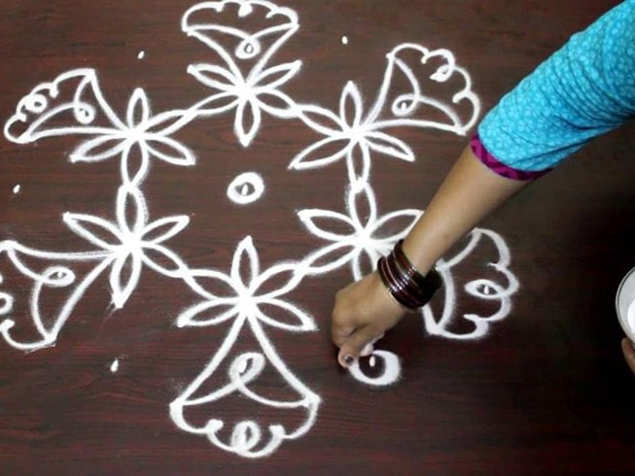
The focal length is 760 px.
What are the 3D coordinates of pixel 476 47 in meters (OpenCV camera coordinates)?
(0.21, -0.25, 1.01)

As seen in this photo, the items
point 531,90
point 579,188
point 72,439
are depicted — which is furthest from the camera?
point 579,188

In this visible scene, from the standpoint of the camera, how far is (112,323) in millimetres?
798

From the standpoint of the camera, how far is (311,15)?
40.9 inches

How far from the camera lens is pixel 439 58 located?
3.27 feet

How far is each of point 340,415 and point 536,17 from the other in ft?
2.04

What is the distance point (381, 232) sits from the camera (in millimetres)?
862

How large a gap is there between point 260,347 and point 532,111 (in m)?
0.37

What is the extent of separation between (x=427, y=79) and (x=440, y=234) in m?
0.39

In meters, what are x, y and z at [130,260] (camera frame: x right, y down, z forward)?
(-0.21, 0.03, 0.84)

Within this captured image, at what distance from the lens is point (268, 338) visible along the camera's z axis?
0.80 m

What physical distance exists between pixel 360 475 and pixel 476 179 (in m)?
0.31

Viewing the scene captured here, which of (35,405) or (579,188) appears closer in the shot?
(35,405)

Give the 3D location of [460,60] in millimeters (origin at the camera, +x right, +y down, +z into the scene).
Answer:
(188, -234, 995)

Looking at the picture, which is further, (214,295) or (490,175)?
(214,295)

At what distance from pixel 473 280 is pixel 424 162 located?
0.16m

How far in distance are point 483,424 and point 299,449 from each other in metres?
0.18

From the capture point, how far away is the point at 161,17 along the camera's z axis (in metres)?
1.03

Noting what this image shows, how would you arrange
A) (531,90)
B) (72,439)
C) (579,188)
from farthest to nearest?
(579,188)
(72,439)
(531,90)

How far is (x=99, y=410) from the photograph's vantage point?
0.75 meters

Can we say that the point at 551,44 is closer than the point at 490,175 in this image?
No

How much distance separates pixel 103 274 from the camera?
83 cm

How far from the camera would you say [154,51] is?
1.00 meters
